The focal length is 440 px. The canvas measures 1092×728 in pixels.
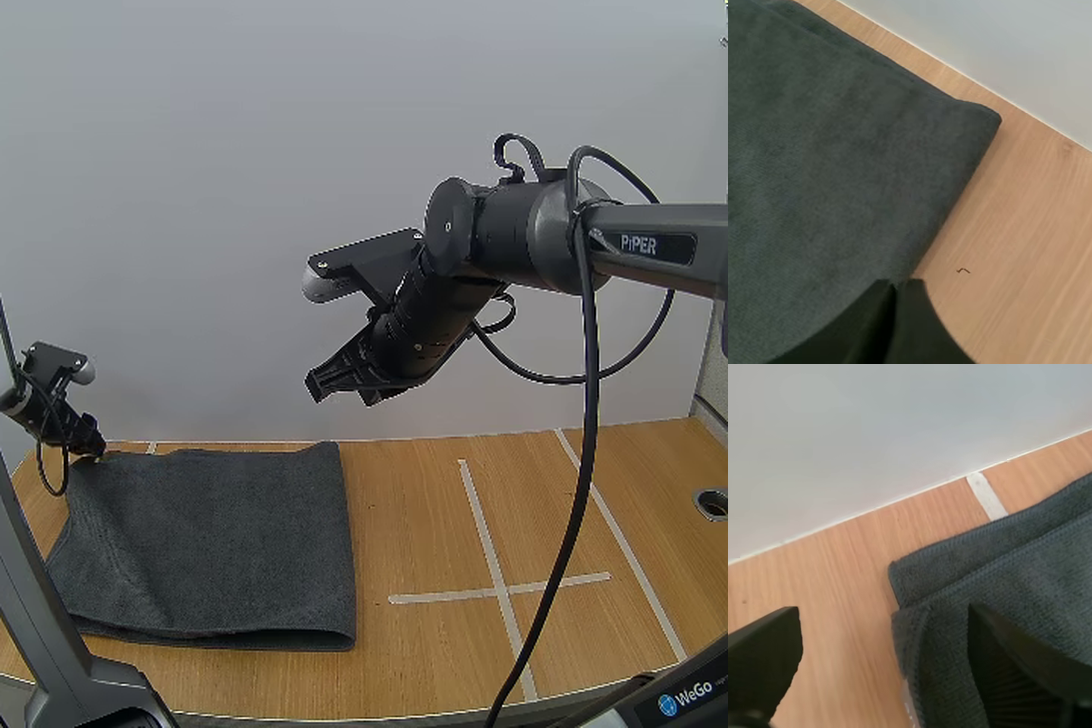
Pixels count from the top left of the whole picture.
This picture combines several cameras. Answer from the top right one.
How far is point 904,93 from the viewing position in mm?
372

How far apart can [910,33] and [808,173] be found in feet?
0.514

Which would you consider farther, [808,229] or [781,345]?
[808,229]

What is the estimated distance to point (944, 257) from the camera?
1.054ft

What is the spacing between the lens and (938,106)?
1.204 feet

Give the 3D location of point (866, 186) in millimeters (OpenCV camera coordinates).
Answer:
(-33, 3, 340)

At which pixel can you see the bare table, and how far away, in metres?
[1056, 231], 0.329 metres

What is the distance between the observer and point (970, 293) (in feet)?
1.019

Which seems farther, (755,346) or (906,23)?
(906,23)

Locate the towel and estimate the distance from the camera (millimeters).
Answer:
(734, 153), 348 millimeters

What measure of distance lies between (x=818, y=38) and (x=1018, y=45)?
0.591 feet

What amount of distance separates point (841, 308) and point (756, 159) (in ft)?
0.440

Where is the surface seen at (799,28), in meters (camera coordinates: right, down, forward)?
(-0.098, -0.137, 0.395)

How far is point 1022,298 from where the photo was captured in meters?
0.309

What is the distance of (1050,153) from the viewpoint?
355 millimetres

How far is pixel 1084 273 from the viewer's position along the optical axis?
0.316 m

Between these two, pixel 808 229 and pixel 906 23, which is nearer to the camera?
pixel 808 229

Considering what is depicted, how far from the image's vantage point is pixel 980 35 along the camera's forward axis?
336 millimetres

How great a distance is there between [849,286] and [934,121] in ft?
0.486
